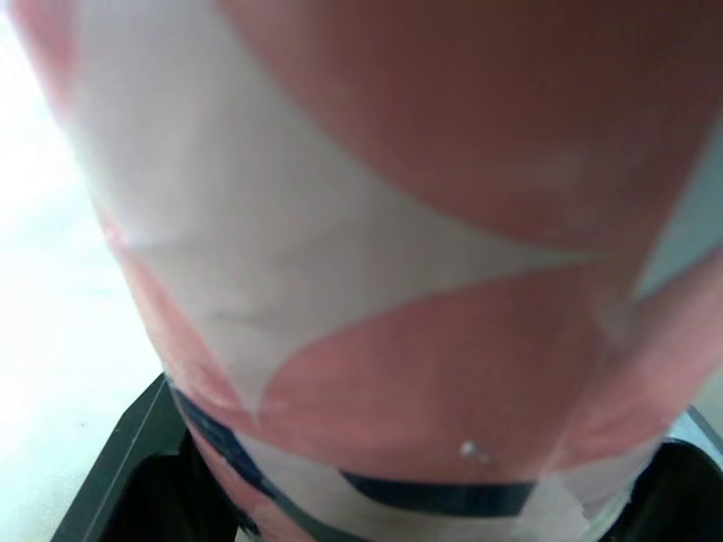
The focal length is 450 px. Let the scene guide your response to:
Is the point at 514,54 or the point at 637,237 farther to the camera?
the point at 637,237

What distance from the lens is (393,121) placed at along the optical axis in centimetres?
4.5

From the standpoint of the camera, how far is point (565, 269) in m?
0.05

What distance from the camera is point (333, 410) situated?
0.05 metres

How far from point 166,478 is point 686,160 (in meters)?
0.08

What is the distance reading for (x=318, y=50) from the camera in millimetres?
44

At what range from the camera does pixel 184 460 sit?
2.49 inches

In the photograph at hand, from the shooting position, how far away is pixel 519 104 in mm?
44

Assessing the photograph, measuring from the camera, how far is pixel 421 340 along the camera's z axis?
0.05 meters

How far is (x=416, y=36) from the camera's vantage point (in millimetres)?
42

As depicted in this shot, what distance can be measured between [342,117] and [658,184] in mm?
42

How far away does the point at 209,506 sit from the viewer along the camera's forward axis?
6.8 cm

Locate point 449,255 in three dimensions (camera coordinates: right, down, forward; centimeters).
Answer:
(0.9, -0.1, 4.7)

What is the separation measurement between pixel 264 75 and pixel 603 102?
0.04m

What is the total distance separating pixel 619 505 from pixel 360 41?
0.240 ft

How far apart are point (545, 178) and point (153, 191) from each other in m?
0.05

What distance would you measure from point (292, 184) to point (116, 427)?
0.05 m

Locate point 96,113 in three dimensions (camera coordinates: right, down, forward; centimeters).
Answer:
(-3.2, -1.8, 5.2)

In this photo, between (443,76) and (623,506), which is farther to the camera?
(623,506)

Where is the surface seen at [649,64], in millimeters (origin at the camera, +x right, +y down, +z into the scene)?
(29, -20, 44)
